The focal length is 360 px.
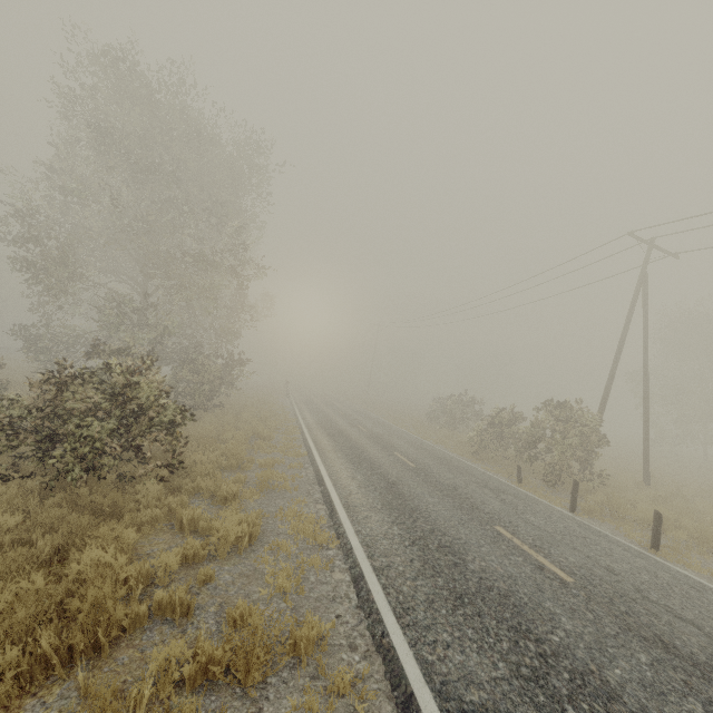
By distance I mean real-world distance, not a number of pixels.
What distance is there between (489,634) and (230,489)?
5.82m

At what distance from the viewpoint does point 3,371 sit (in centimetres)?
2430

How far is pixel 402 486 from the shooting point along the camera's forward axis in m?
10.7

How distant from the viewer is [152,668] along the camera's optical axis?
332 cm

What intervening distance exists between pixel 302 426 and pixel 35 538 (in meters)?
14.7

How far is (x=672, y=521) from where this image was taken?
37.0ft

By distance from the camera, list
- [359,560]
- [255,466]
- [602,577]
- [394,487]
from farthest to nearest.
[255,466] → [394,487] → [602,577] → [359,560]

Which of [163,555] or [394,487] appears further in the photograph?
[394,487]

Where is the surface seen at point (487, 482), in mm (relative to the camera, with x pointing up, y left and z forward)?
(-4558, -4719, 12852)

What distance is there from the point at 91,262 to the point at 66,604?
892 inches

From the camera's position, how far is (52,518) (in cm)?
598

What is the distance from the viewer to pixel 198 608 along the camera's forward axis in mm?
4668

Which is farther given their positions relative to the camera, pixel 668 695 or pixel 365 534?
pixel 365 534

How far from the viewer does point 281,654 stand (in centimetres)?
412

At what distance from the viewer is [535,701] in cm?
372

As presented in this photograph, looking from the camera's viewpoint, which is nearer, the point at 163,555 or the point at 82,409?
the point at 163,555

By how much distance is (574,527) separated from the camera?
9422mm

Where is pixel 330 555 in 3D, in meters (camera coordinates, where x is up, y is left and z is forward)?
(-3.64, 0.48, 6.52)

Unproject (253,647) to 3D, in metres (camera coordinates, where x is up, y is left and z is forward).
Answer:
(-3.02, 1.07, 3.70)

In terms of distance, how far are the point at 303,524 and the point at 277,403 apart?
2459 centimetres

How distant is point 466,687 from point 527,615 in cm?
186

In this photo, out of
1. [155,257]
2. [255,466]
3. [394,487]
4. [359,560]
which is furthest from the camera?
[155,257]
